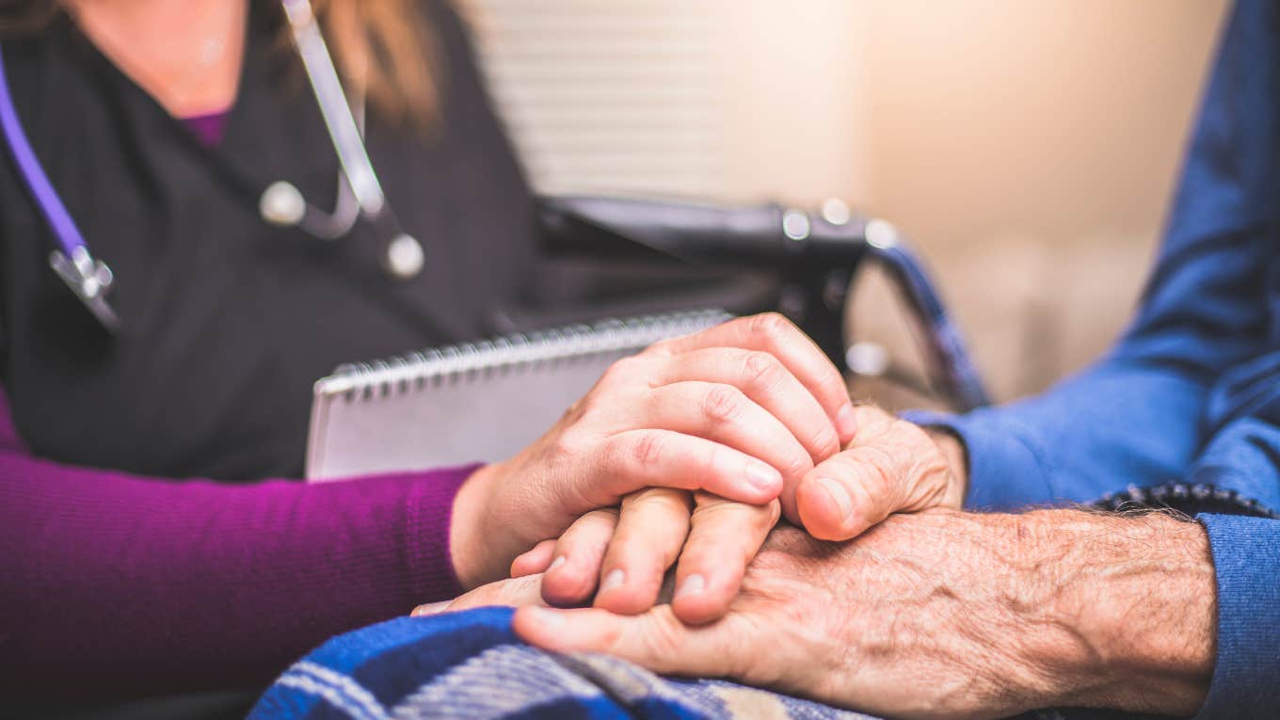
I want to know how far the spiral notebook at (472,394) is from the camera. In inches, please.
Depth: 16.8 in.
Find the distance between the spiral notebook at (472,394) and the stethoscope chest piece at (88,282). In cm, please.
The distance is about 17.7 cm.
